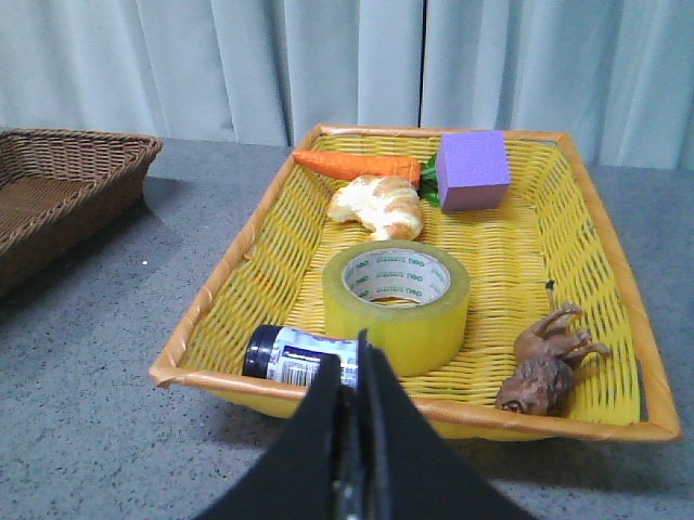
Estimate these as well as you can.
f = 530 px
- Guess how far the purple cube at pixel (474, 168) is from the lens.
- Approximately 20.4 in.
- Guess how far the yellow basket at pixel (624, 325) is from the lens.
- Approximately 13.5 in.
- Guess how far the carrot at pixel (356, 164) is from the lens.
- Approximately 21.8 in.
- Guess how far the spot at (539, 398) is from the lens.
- Approximately 12.4 in.
